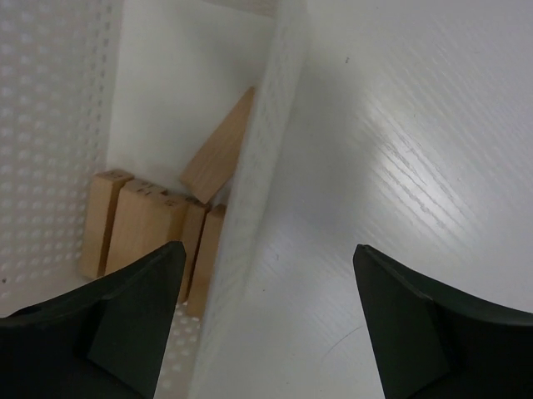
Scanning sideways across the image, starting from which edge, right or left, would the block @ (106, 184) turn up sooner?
left
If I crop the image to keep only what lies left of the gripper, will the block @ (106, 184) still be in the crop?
yes
